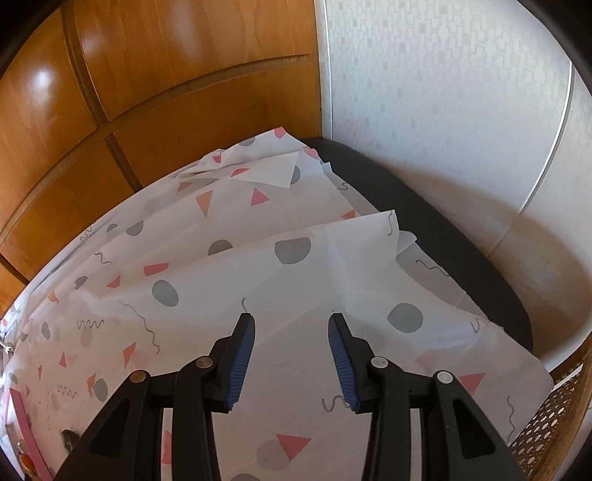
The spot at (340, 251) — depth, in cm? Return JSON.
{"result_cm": 18.2}
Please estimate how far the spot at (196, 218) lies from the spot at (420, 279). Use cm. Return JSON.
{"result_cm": 27.5}
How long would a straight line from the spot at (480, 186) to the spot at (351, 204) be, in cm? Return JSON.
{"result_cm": 18.3}
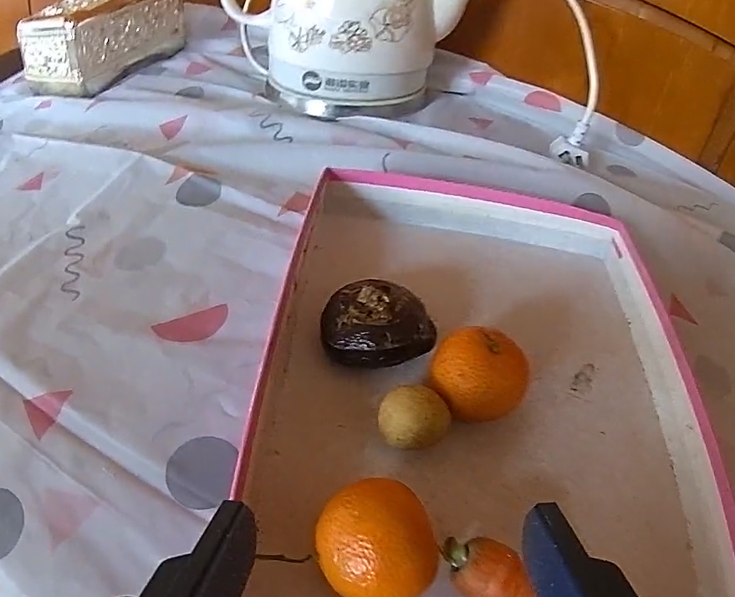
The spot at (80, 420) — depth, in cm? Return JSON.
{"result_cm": 18.6}
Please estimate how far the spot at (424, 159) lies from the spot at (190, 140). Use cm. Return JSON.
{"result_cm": 17.9}
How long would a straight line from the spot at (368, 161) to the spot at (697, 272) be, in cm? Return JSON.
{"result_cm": 25.1}
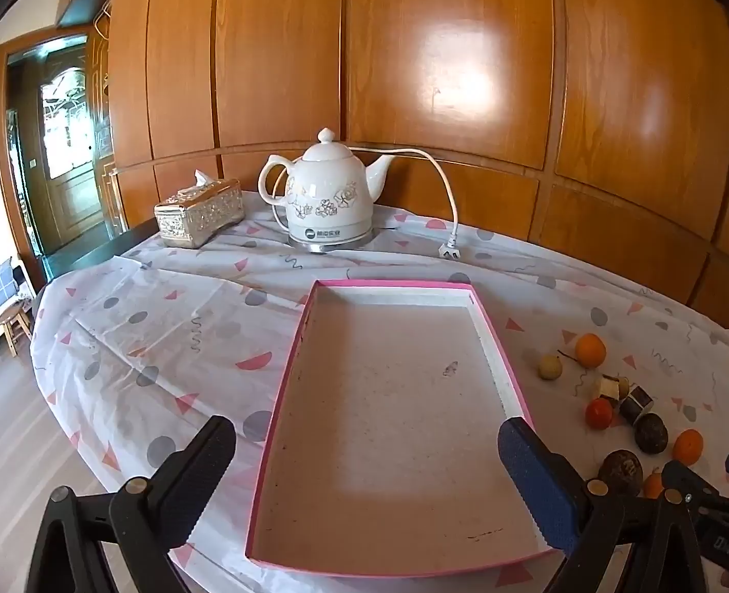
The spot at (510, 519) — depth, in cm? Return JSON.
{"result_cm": 15.7}
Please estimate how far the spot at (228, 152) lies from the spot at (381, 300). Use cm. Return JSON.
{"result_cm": 62.4}
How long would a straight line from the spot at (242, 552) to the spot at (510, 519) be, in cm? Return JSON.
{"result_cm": 18.3}
